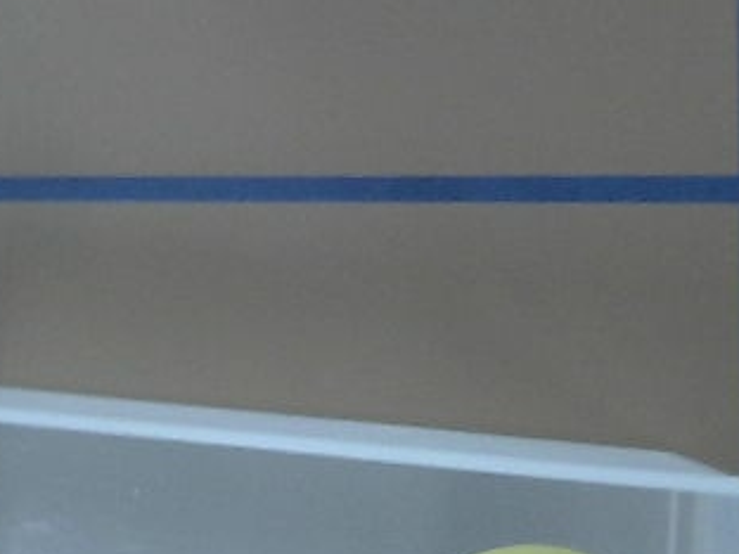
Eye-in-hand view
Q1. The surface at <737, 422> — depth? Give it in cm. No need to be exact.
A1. approximately 35 cm

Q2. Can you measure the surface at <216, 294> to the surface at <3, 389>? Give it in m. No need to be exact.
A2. approximately 0.08 m

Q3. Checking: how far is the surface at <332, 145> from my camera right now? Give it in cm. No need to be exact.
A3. approximately 36 cm

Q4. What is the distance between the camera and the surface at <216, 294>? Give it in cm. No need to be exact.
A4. approximately 37 cm

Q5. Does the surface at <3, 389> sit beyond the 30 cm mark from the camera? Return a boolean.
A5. true

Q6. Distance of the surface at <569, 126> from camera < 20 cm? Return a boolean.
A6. false

